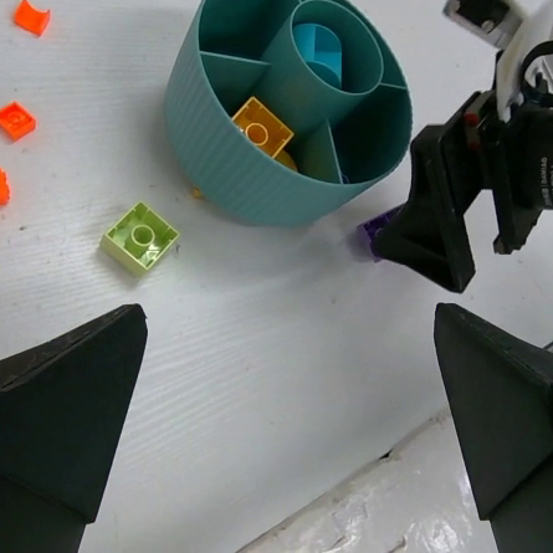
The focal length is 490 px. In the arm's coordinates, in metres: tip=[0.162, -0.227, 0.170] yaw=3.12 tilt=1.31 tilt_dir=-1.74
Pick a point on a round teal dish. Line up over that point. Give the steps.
Round teal dish: pixel (267, 11)
Going straight down, the gripper lands at: (158, 382)
Offset right in the picture ~ 0.029 m
Offset up in the picture ~ 0.235 m
Picture right, in the arm's axes = (cos(yaw), sin(yaw)) = (cos(3.12), sin(3.12)) = (-1.000, 0.022)
Picture up, in the arm's axes = (-sin(yaw), cos(yaw)) = (-0.022, -1.000)
Move = offset right * picture right + offset up * picture up = 0.029 * (-1.000, 0.022) + 0.235 * (-0.022, -1.000) = (-0.034, -0.234) m
Target = tip + move = (0.162, -0.227) + (-0.034, -0.234) = (0.128, -0.461) m
Distance to move = sqrt((-0.034)**2 + (-0.234)**2) = 0.236 m
Lined up before moving (within 0.02 m)? 0.236 >= 0.02, so no
